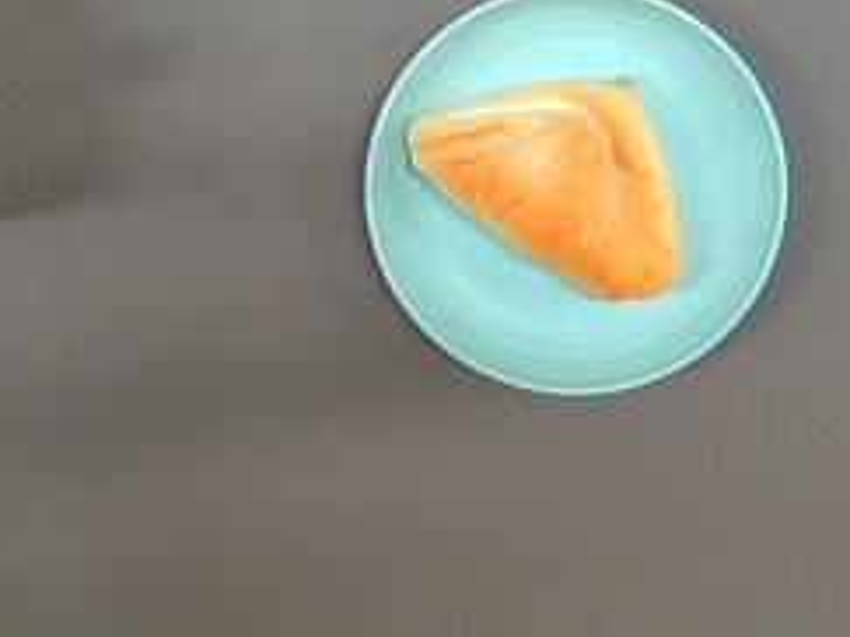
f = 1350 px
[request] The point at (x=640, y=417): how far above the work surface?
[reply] approximately 0 millimetres
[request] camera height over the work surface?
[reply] approximately 647 millimetres
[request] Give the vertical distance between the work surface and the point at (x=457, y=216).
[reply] approximately 15 millimetres
